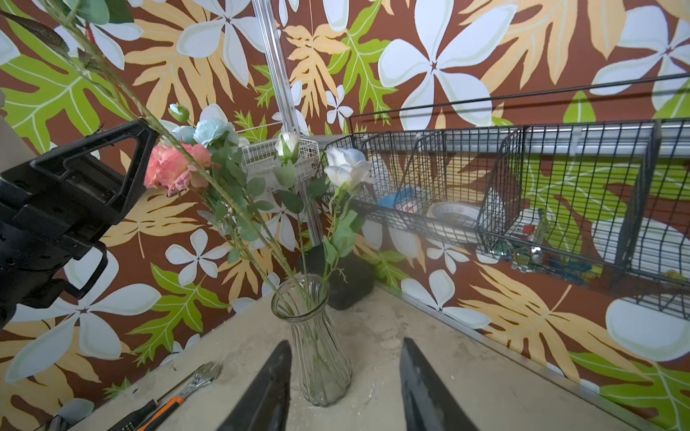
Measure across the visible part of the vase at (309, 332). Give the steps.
Real span ≈ 22.7 cm
Edge pixels: (295, 282), (329, 405)
Apparent span = √((329 − 295)² + (405 − 282)²) = 128 px
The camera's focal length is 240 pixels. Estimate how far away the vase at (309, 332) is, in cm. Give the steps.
Depth = focal length × real span / apparent span = 240 × 22.7 / 128 = 42.6 cm
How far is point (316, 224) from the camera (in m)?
0.882
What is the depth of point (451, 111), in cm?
40.5
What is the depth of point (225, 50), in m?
0.612
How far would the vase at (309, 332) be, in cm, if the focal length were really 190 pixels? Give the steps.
Depth = focal length × real span / apparent span = 190 × 22.7 / 128 = 33.7 cm
